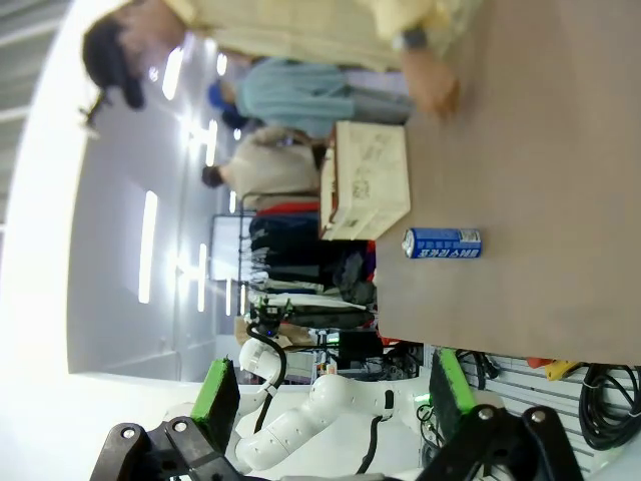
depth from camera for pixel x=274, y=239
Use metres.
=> 1.96 metres.
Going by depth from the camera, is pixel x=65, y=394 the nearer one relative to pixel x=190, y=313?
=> Yes.
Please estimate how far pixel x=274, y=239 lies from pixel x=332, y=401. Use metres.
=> 1.21 metres.
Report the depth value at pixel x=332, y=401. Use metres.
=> 0.87 metres.
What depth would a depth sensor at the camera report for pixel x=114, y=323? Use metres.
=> 2.11 metres.
